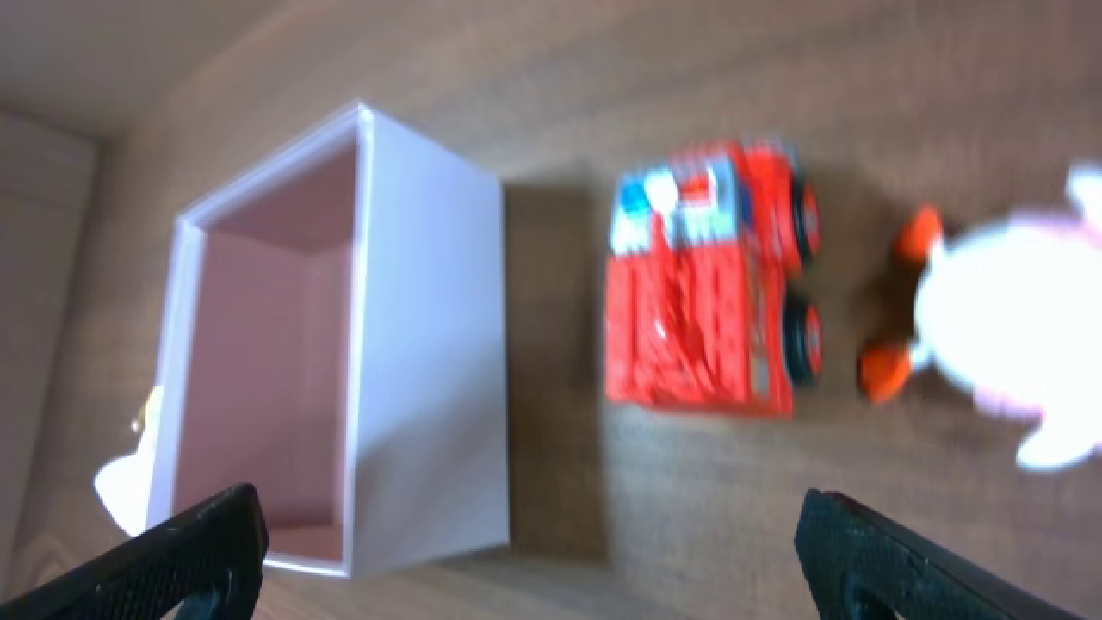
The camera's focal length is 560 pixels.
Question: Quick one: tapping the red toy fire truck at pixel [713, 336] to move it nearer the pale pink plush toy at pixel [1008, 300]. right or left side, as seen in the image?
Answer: left

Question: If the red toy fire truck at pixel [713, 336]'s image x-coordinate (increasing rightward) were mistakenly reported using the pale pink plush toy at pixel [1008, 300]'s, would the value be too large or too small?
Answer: too large

